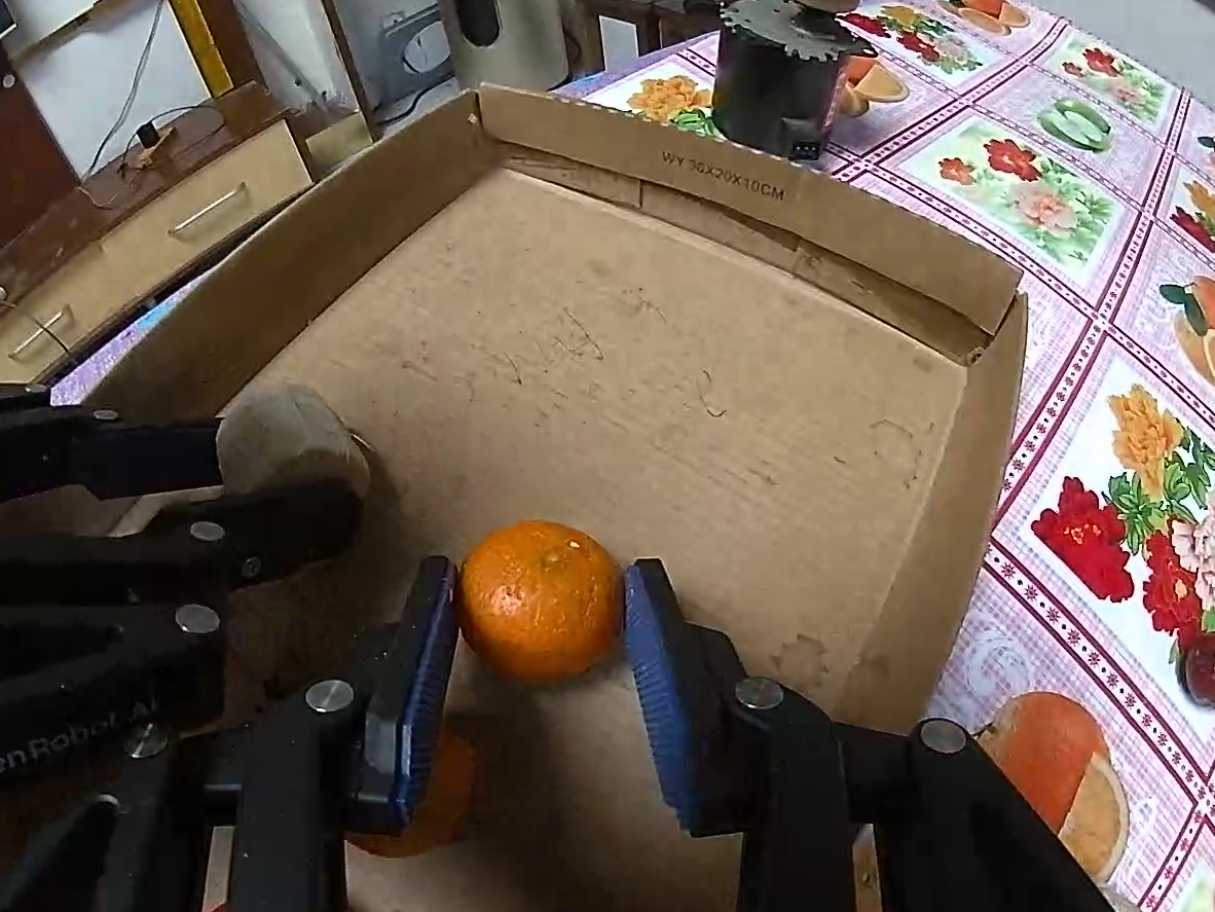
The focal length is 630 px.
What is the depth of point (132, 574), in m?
0.082
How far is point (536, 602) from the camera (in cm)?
11.2
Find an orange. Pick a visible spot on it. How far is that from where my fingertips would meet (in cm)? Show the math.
Where the fingertips would meet: pixel (539, 585), depth ~ 12.9 cm
Orange: pixel (543, 603), depth ~ 11.2 cm
Forward = object depth - fingertip depth = 11.2 - 12.9 = -1.7 cm
Right of the fingertips ~ 0.1 cm
Down from the fingertips ~ -0.2 cm
Distance = sqrt(forward**2 + right**2 + down**2) = sqrt((-1.7)**2 + 0.1**2 + (-0.2)**2) = 1.7 cm
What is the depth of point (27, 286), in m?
1.208
